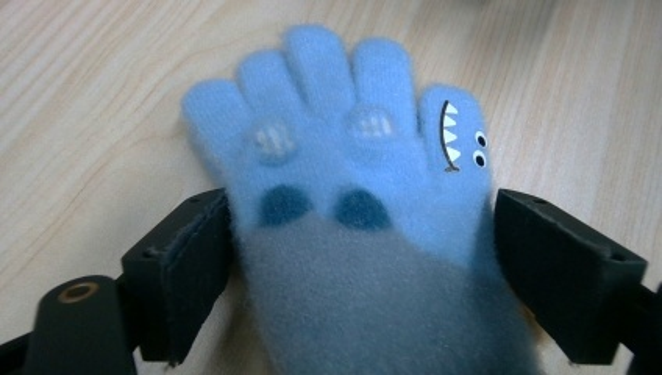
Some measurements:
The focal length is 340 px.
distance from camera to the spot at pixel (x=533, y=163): 11.5 centimetres
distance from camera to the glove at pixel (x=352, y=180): 7.7 centimetres
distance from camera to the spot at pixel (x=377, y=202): 7.5 centimetres
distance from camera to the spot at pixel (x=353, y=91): 10.3 centimetres
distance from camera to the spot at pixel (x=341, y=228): 6.9 centimetres
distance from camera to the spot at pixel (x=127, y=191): 10.8 centimetres
